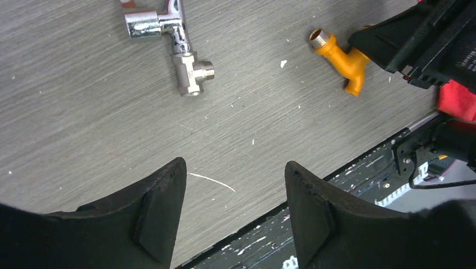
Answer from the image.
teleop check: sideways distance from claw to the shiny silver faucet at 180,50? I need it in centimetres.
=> 5.5 cm left
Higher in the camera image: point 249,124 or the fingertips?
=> point 249,124
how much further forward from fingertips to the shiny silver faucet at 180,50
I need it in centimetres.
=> roughly 13.8 cm
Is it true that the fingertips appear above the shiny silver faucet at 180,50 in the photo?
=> no
